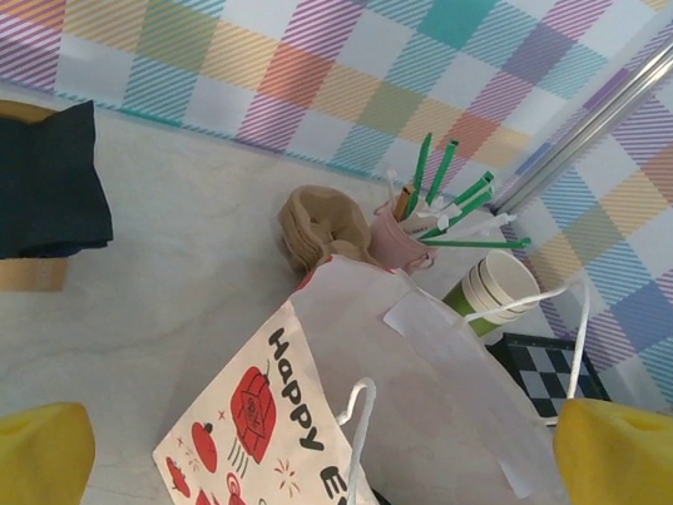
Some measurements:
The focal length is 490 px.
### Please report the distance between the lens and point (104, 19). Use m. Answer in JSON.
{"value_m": 0.592}

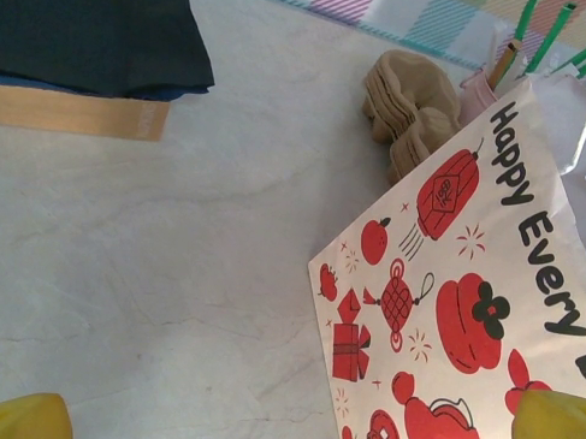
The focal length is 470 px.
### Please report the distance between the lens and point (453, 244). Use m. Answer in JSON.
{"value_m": 0.290}

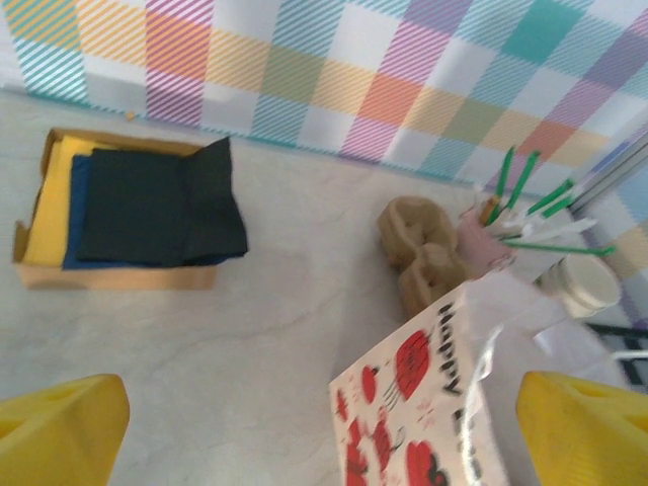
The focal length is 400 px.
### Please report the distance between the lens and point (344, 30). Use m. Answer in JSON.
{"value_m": 0.585}

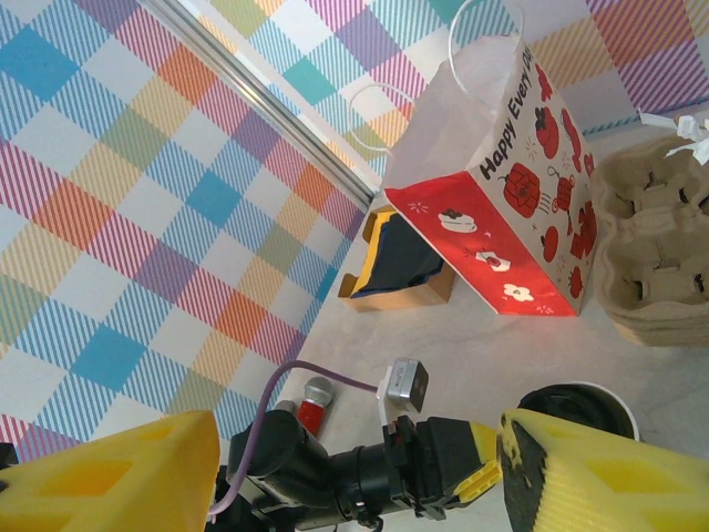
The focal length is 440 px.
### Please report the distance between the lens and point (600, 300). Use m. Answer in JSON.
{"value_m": 0.402}

